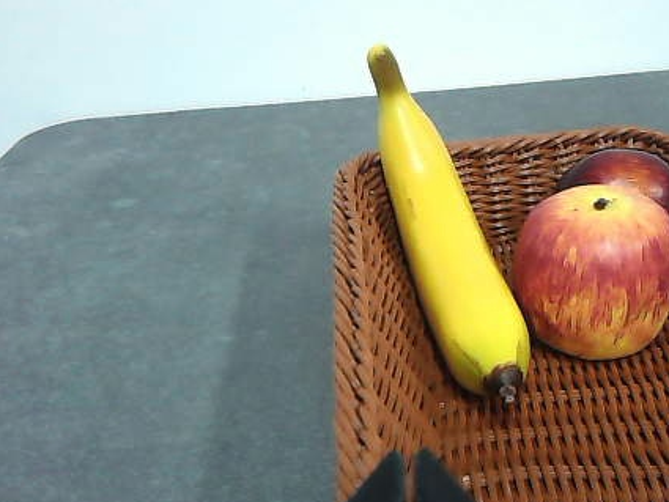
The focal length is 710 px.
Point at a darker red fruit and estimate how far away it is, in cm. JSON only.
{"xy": [622, 167], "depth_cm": 34.5}
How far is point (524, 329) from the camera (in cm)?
28.8
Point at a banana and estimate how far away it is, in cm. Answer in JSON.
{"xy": [446, 236], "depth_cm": 32.6}
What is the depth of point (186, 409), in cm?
32.6
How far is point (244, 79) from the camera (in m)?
0.685
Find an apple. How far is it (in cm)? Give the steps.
Pixel: (595, 273)
Edges: (595, 184), (595, 359)
Size in the image = 359 - 184 = 175 px
Actual size ≈ 7.7 cm
Distance = focal length · actual size / size in the image = 710 · 7.7 / 175 = 31.2 cm
